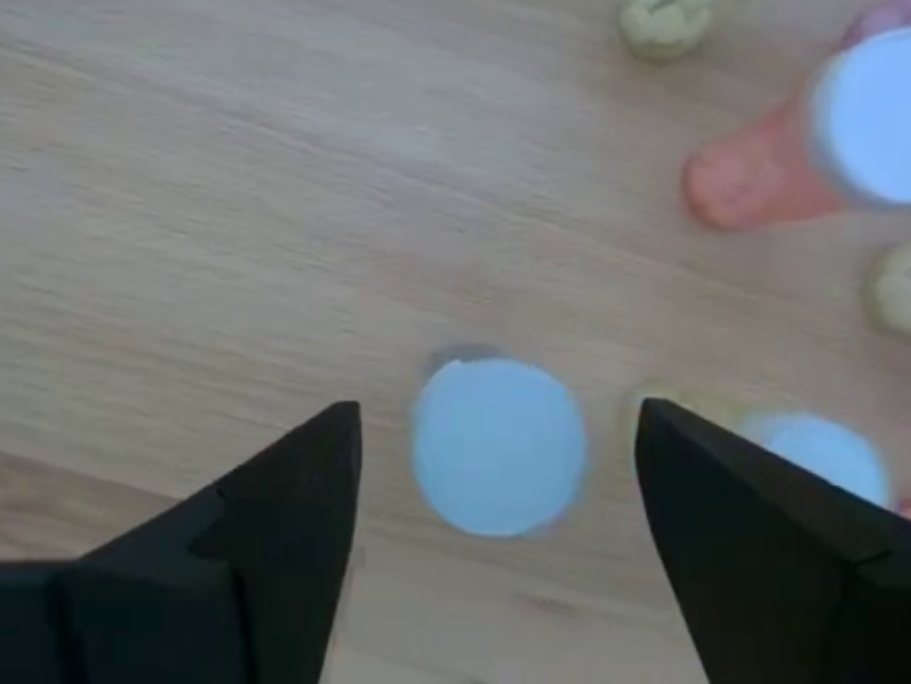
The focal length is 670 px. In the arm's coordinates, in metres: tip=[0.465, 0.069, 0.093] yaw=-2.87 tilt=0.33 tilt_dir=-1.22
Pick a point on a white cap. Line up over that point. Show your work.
White cap: at (907, 94)
Where the gripper would land: (483, 384)
Error right in the picture ≈ 0.059 m
Error up in the picture ≈ 0.052 m
Picture right, in the arm's axes = (cos(yaw), sin(yaw)) = (cos(-2.87), sin(-2.87)) = (-0.963, -0.268)
Picture up, in the arm's axes = (-sin(yaw), cos(yaw)) = (0.268, -0.963)
Move = error right × picture right + error up × picture up = 0.059 × (-0.963, -0.268) + 0.052 × (0.268, -0.963) = (-0.043, -0.066) m
New position = tip + move = (0.465, 0.069) + (-0.043, -0.066) = (0.422, 0.003) m
Length of the move = √((-0.043)² + (-0.066)²) = 0.079 m
Lined up to begin with (within 0.02 m)? 0.079 ≥ 0.02, so no
